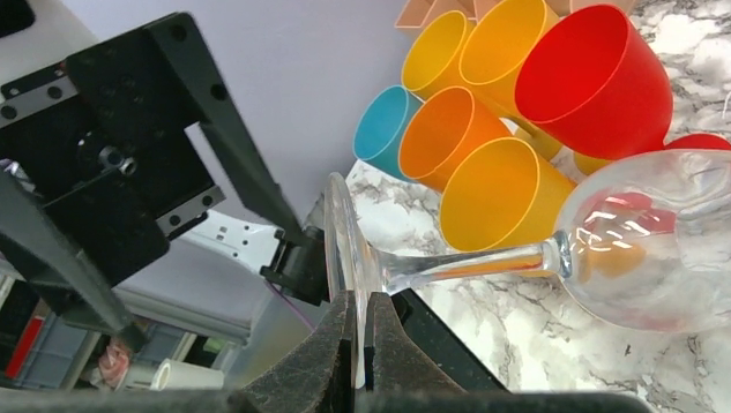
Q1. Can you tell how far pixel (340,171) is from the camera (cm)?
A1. 91.8 cm

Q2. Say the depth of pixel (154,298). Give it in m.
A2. 0.872 m

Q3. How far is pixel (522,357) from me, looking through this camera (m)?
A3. 0.444 m

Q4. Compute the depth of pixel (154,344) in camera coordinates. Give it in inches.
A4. 92.9 in

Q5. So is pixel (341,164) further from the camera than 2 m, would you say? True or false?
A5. false

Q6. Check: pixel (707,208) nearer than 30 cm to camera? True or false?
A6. true

